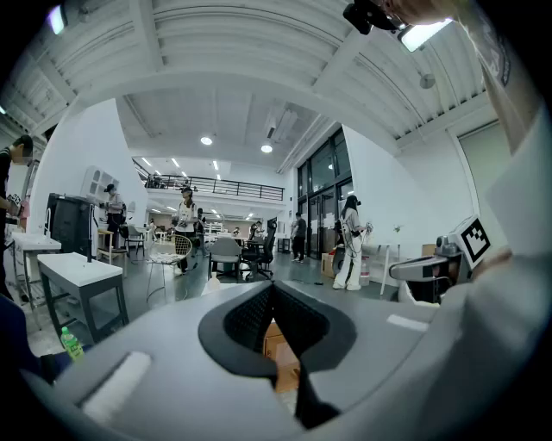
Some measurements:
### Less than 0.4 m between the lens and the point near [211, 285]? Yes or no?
no

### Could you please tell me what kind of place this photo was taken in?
A large, white-walled indoor workspace.

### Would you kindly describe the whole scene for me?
A wide fisheye view shows a bright, high-ceilinged room with several people standing around, along with chairs and tables. A railed upper level is visible at the back, and tall dark-framed windows are set along one side. A dark gripper is in the foreground, and a black-and-white square marker is on the right.

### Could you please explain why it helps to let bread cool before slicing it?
Cooling lets the crumb set, so the bread slices cleanly instead of turning gummy or tearing.

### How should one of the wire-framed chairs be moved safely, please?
Hold it firmly by its frame with both hands, lift it clear of the floor, and watch for people nearby.

